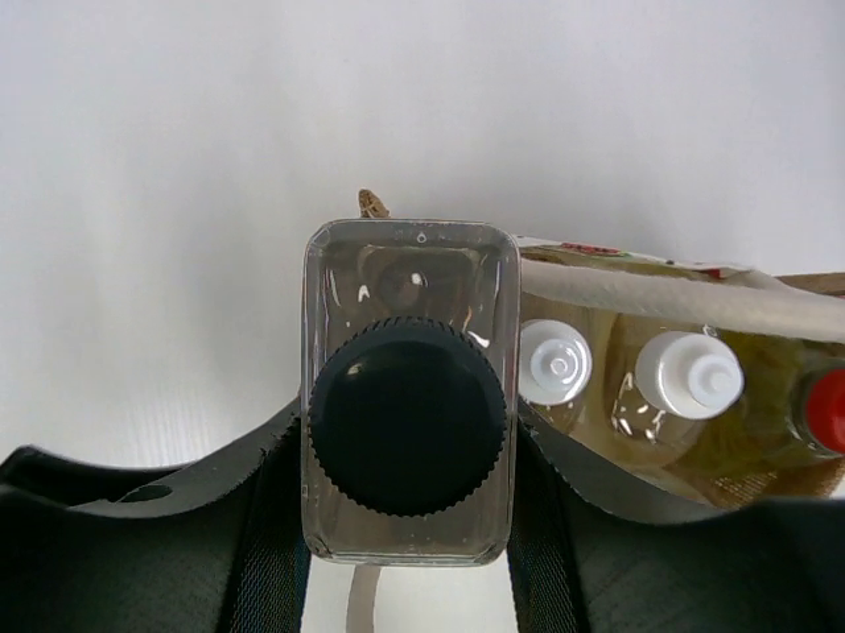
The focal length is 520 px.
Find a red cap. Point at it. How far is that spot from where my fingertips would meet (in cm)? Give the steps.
Where the fingertips would meet: at (409, 391), depth ≈ 14.9 cm
Red cap: at (825, 401), depth ≈ 17.4 cm
Ahead = object depth − fingertip depth = 17.4 − 14.9 = 2.5 cm
Right of the fingertips ≈ 14.1 cm
Down from the fingertips ≈ 0.7 cm
Total distance = √(ahead² + right² + down²) = √(2.5² + 14.1² + 0.7²) = 14.3 cm
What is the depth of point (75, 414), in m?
0.363
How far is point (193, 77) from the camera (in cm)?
36.4
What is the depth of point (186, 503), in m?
0.068
